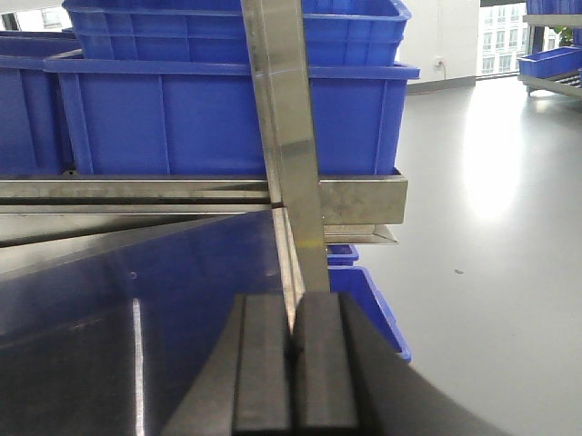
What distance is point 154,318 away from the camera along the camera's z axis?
37.1cm

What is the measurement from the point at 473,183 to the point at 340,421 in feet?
9.49

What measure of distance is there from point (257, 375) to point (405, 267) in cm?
192.4

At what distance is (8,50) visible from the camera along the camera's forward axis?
71.9 centimetres

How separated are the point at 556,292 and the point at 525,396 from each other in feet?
1.88

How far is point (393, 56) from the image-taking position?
2.008ft

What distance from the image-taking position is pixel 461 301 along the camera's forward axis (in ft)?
5.55

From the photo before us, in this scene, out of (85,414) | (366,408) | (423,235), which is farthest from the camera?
(423,235)

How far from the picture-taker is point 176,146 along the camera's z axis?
0.59 meters

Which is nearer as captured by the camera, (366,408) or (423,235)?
(366,408)

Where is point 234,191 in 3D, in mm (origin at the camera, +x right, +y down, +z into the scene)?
(-73, -16, 573)

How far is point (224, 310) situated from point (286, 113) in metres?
0.23

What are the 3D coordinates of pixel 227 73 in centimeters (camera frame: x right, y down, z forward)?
(-7.8, -16.0, 55.3)

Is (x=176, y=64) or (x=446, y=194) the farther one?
(x=446, y=194)

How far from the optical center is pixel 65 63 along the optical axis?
54.6 centimetres

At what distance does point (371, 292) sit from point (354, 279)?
0.13 metres

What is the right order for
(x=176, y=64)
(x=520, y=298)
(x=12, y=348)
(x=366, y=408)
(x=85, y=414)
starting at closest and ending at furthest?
(x=366, y=408)
(x=85, y=414)
(x=12, y=348)
(x=176, y=64)
(x=520, y=298)

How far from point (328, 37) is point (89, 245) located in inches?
15.15

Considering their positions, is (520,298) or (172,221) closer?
(172,221)

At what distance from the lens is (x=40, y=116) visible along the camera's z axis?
2.014 ft

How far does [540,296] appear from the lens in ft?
5.50

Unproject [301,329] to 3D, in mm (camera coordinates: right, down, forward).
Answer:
(3, 33, 120)

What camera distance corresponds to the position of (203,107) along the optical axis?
57.5 centimetres
